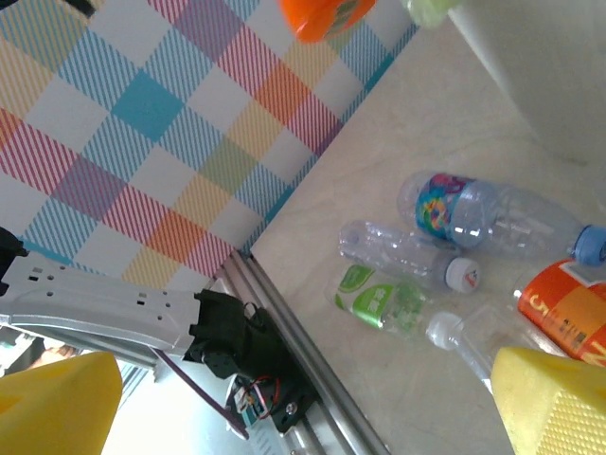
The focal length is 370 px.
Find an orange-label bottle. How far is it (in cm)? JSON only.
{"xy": [562, 300], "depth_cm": 26.1}
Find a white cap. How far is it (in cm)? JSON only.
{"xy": [464, 270], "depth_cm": 35.0}
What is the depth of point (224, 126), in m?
0.69
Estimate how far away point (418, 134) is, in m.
0.56
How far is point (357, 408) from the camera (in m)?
0.41
